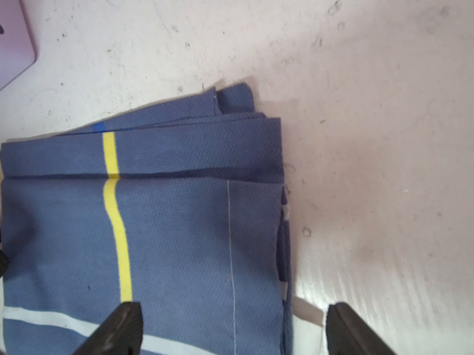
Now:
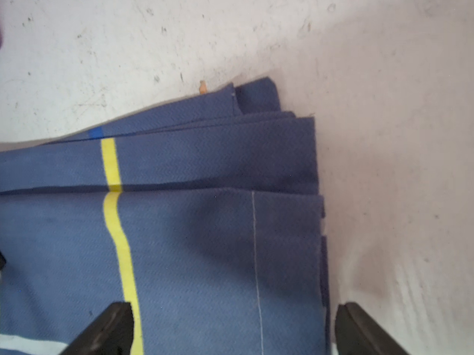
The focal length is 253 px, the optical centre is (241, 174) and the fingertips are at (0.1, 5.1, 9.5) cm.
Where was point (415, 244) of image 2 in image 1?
[420, 240]
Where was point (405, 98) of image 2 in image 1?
[409, 107]
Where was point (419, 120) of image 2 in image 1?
[422, 126]
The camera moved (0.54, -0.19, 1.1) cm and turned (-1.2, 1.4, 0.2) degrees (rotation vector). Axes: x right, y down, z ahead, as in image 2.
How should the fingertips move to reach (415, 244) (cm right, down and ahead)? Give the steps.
Match in image 1: (420, 240)
Lens distortion: small
With the camera's turn undone = (420, 240) rotated by (1.2, -1.4, -0.2) degrees = (410, 233)
Parallax in y = 233 - 244 = -11 px
Pixels from centre = 233 - 174 = 59 px
Depth = (focal length * move down - pixels from centre * move ahead) / parallax = (253 * (-0.19) - 59 * 1.1) / (-11) = (-48.07 - 64.9) / (-11) = -112.97 / (-11) = 10.3 cm
Right of the camera: about 7.1 cm
Down from the camera: about 2.7 cm
Offset = (right, down, depth) - fingertips = (7.1, 2.7, 10.3) - (0.1, 5.1, 9.5) = (7.0, -2.4, 0.8) cm
Is that point where the fingertips would close? no
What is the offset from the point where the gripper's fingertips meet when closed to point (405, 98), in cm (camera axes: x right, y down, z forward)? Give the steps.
Match in image 1: (409, 107)
Lens distortion: small
With the camera's turn undone = (409, 107) rotated by (1.2, -1.4, -0.2) degrees = (401, 102)
Parallax in x = 401 - 405 = -4 px, too small to triangulate
Depth by eye: about 9.8 cm
Right of the camera: about 6.4 cm
Down from the camera: about -2.7 cm
Offset = (right, down, depth) - fingertips = (6.4, -2.7, 9.8) - (0.1, 5.1, 9.5) = (6.3, -7.8, 0.3) cm
Is that point where the fingertips would close? no
